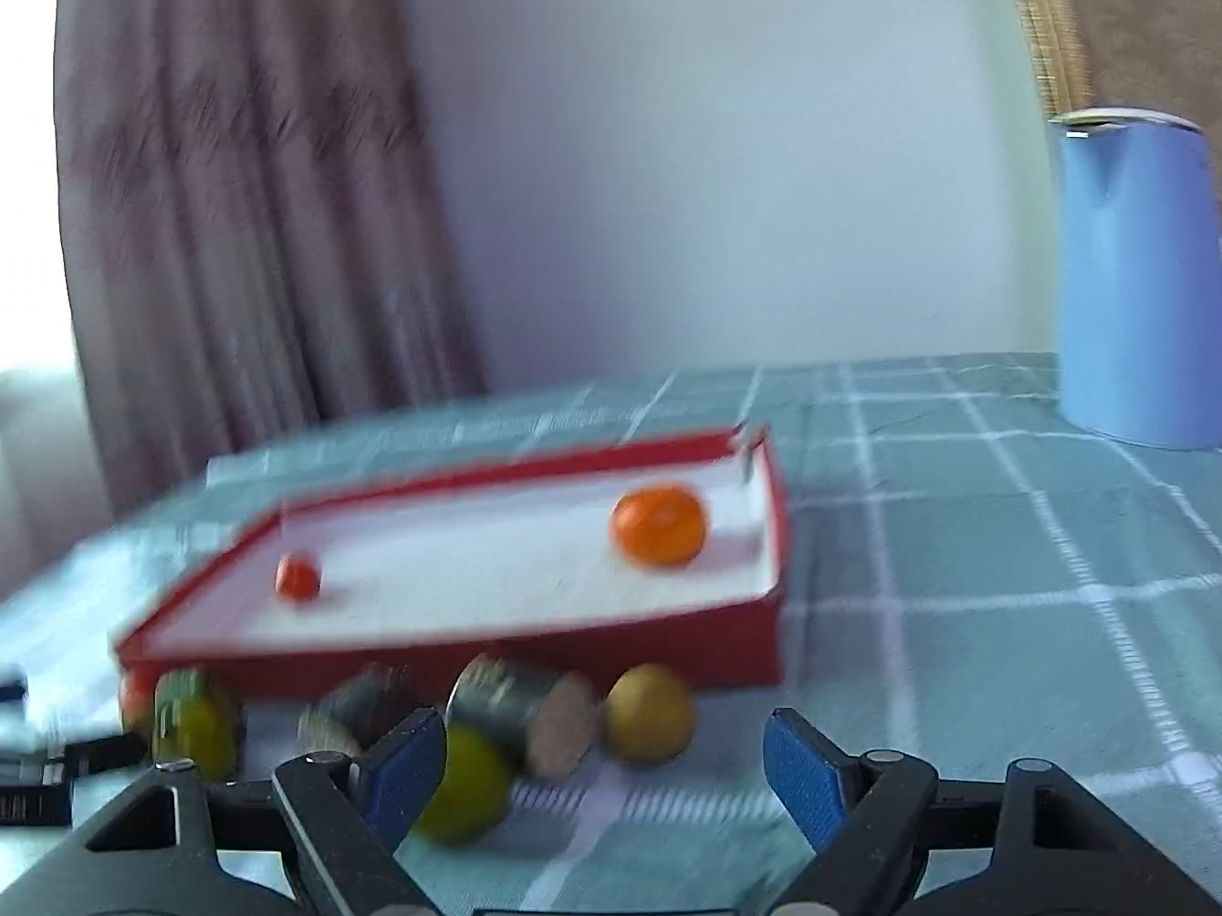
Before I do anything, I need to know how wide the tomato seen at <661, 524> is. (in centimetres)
4.5
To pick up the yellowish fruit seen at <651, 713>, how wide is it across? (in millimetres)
27
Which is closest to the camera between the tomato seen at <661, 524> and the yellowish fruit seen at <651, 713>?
yellowish fruit
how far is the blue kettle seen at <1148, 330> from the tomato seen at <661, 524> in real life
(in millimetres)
352
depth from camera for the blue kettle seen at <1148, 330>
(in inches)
12.6
